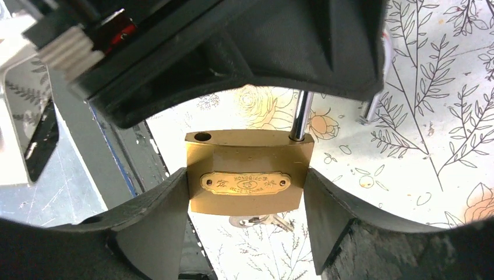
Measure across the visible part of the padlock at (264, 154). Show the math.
Physical size ≈ 6.5 cm
Opposite edges: (187, 159), (311, 151)
Apparent size = √((311 − 187)² + (159 − 151)²) = 124 px
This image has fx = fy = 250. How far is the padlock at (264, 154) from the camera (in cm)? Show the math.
Depth = focal length × physical size ÷ apparent size = 250 × 6.5 ÷ 124 = 13.1 cm
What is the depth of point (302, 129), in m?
0.129
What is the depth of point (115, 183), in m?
0.282
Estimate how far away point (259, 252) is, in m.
0.225
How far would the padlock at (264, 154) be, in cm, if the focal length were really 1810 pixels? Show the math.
Depth = focal length × physical size ÷ apparent size = 1810 × 6.5 ÷ 124 = 94.9 cm
